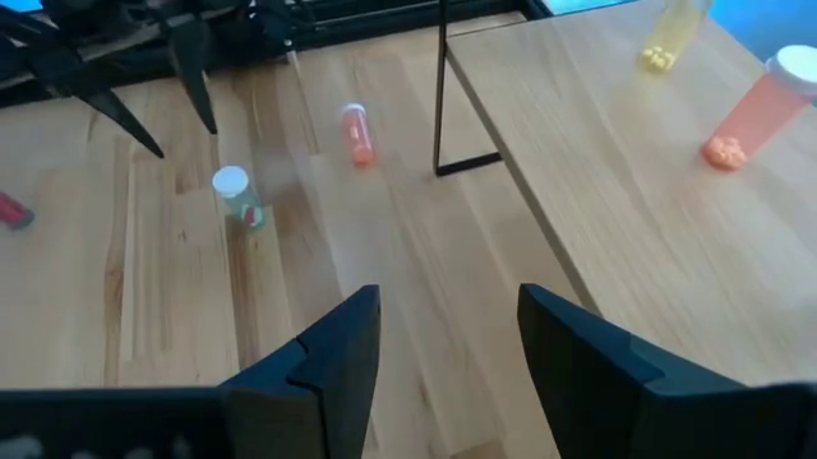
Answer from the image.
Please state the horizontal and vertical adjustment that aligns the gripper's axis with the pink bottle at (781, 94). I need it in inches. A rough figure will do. 6 to the right, 2 up
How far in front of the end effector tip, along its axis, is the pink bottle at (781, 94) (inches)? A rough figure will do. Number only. 4
